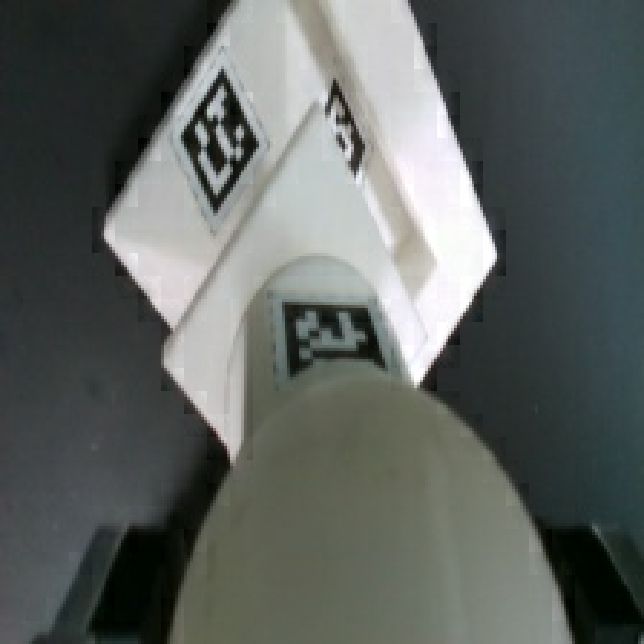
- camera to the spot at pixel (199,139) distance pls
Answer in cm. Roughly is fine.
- About 15 cm from the camera.
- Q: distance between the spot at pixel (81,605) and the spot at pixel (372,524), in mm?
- I'd say 53 mm.
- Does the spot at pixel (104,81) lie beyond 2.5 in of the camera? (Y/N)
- Y.
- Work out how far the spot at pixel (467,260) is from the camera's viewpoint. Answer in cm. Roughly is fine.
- The camera is 18 cm from the spot at pixel (467,260).
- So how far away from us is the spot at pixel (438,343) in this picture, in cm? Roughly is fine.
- Somewhere near 19 cm.
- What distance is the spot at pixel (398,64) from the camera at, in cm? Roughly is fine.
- Close to 15 cm.
